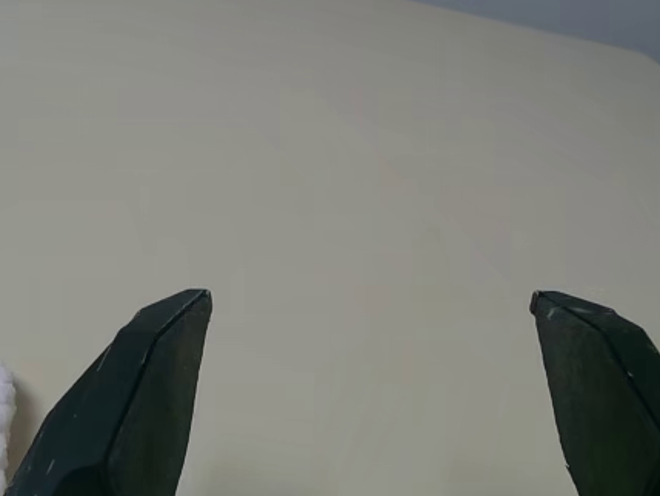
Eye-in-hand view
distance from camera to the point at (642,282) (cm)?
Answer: 32.6 centimetres
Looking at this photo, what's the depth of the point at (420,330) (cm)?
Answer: 25.1 centimetres
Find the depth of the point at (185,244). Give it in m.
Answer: 0.269 metres
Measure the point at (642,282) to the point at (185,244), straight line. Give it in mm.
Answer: 238 millimetres
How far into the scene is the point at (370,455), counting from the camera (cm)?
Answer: 19.2 centimetres
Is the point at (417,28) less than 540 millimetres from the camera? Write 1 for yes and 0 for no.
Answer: 0
